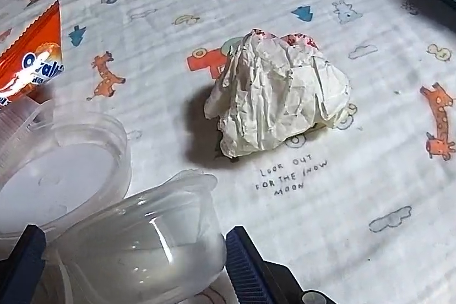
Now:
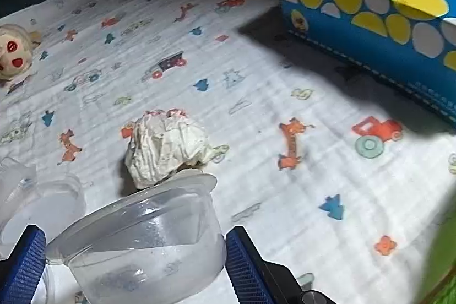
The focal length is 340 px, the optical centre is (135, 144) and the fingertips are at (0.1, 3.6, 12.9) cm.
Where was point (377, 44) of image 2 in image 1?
out of view
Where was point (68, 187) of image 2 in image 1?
[101, 136]
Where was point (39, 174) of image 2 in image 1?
[58, 112]
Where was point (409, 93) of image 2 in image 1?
out of view
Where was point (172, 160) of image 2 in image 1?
[299, 118]
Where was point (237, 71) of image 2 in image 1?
[350, 5]
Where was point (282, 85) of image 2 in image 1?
[414, 35]
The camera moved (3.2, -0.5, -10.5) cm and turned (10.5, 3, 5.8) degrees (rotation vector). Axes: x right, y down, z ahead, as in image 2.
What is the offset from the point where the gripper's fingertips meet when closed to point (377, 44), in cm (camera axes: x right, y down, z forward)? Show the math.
Match in image 1: out of view, so can't triangulate
Estimated depth ≈ 20.3 cm
Right of the camera ≈ 18.5 cm
Down from the camera ≈ -7.7 cm
From the fingertips = (right, down, depth) - fingertips = (18.5, -7.7, 20.3) - (0.1, 3.6, 12.9) = (18.4, -11.3, 7.4) cm
Would the fingertips close on that exact spot? no
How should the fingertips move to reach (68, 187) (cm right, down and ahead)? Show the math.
Match in image 1: (101, 136)
Lens distortion: too large to triangulate
Estimated depth ≈ 30.5 cm
Right of the camera = (x - centre x) · depth / focal length = (68 - 135) · 30.5 / 340 = -6.0 cm
Down from the camera = (y - centre y) · depth / focal length = (187 - 144) · 30.5 / 340 = 3.9 cm
From the fingertips = (right, down, depth) - fingertips = (-6.0, 3.9, 30.5) - (0.1, 3.6, 12.9) = (-6.1, 0.3, 17.6) cm
Would the fingertips close on that exact spot? no
